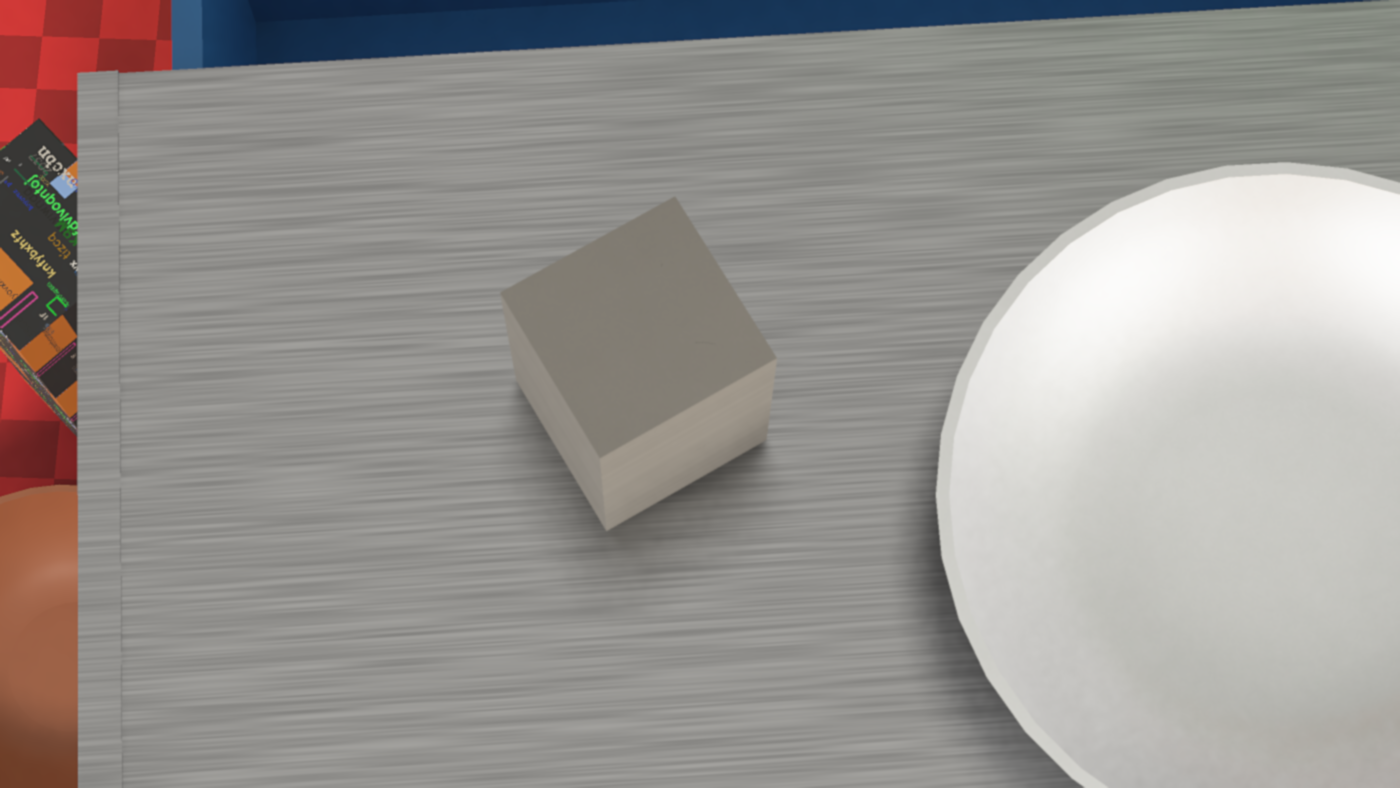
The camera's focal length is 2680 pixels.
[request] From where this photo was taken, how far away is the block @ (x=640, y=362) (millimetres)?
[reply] 576
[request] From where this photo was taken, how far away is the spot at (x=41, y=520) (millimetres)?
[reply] 1196
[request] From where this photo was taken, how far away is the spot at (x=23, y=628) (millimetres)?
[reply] 1207
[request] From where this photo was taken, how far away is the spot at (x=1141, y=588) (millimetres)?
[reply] 625
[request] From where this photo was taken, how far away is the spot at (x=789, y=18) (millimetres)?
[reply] 822
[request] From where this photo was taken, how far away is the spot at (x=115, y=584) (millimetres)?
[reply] 626
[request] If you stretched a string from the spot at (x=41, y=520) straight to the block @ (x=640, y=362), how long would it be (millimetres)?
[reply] 684
